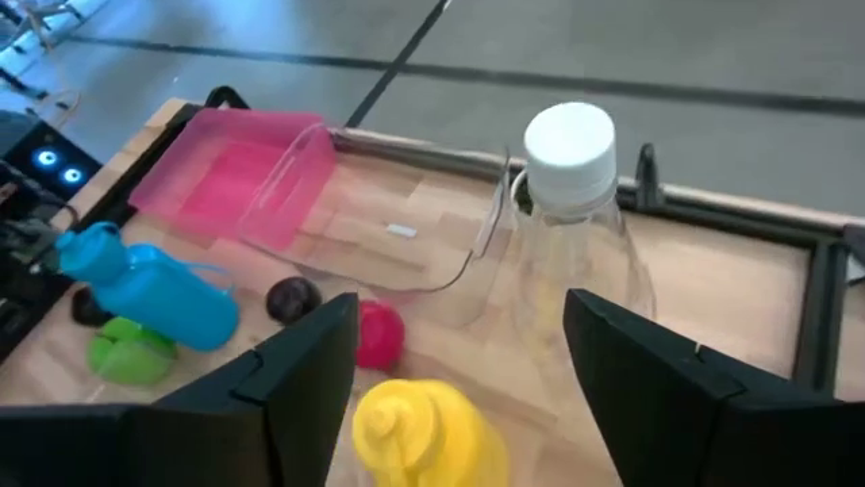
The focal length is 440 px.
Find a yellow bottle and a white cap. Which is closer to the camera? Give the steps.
Yellow bottle: at (419, 426), depth ≈ 22.2 cm
White cap: at (568, 149), depth ≈ 14.4 cm
Comparison: 14.4 < 22.2
Answer: white cap
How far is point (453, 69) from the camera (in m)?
2.083
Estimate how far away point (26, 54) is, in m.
4.019
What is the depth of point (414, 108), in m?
2.015
